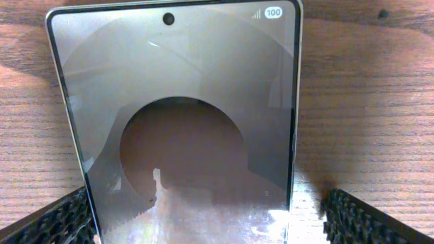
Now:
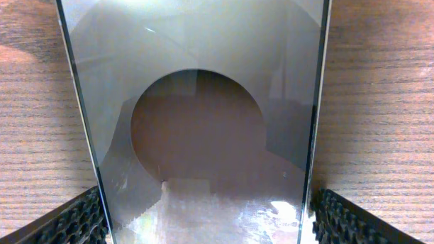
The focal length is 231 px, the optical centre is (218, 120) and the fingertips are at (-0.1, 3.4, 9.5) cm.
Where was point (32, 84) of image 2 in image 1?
[44, 107]
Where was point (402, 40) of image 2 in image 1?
[393, 67]
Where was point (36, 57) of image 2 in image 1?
[48, 82]
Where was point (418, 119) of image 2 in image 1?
[411, 140]
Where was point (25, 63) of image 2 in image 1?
[37, 87]
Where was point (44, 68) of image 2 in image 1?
[55, 92]
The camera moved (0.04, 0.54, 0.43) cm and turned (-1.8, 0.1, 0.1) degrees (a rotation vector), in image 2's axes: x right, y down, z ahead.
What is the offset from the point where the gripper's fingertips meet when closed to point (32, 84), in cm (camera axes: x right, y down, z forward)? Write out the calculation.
Match in image 1: (44, 107)
Lens distortion: small
Corrected for the turn = (44, 107) rotated by (1.8, -0.1, -0.1) degrees = (43, 100)
Parallax in y = 100 − 84 = 16 px
Pixels from centre = 100 − 120 = -20 px
Depth = (focal length × move down − pixels from centre × move ahead) / parallax = (231 × 0.54 − (-20) × 0.43) / 16 = (124.74 − (-8.6)) / 16 = 133.34 / 16 = 8.3 cm
Right of the camera = (x − centre x) × depth / focal length = (32 − 218) × 8.3 / 231 = -6.7 cm
Down from the camera = (y − centre y) × depth / focal length = (84 − 120) × 8.3 / 231 = -1.3 cm
Offset = (right, down, depth) − fingertips = (-6.7, -1.3, 8.3) − (-0.1, 3.4, 9.5) = (-6.6, -4.7, -1.2) cm
Between the fingers? no
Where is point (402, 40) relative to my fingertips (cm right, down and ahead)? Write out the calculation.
Match in image 1: (393, 67)
Lens distortion: small
Corrected for the turn = (393, 67) rotated by (1.8, -0.1, -0.1) degrees = (394, 59)
Parallax in y = 59 − 40 = 19 px
Pixels from centre = 59 − 120 = -61 px
Depth = (focal length × move down − pixels from centre × move ahead) / parallax = (231 × 0.54 − (-61) × 0.43) / 19 = (124.74 − (-26.23)) / 19 = 150.97 / 19 = 7.9 cm
Right of the camera = (x − centre x) × depth / focal length = (402 − 218) × 7.9 / 231 = 6.3 cm
Down from the camera = (y − centre y) × depth / focal length = (40 − 120) × 7.9 / 231 = -2.7 cm
Offset = (right, down, depth) − fingertips = (6.3, -2.7, 7.9) − (-0.1, 3.4, 9.5) = (6.4, -6.1, -1.6) cm
Between the fingers? no
